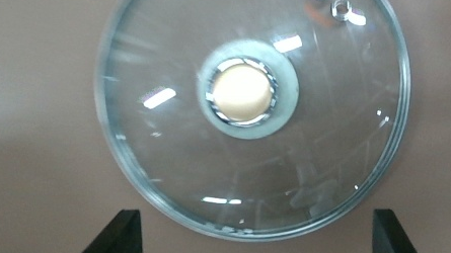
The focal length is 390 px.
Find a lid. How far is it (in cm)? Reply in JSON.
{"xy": [253, 85], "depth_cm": 24.9}
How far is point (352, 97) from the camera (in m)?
0.303
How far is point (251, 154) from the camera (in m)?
0.308
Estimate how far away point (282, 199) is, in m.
0.308
